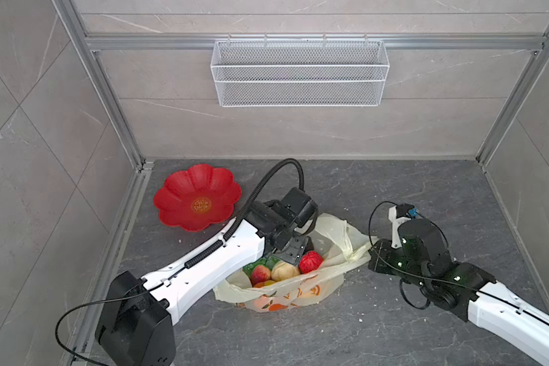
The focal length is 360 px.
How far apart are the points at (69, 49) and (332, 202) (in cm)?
81.1
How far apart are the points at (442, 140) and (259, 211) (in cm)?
85.4
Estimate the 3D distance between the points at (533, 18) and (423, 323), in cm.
80.9
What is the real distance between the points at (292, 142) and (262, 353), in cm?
64.8
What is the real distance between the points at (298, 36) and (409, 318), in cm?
75.6
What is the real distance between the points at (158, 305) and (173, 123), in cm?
82.7
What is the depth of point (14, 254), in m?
0.725
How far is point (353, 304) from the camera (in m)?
0.914
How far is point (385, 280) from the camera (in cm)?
95.5
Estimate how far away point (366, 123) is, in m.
1.183
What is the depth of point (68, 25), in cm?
87.4
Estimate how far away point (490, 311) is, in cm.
52.7
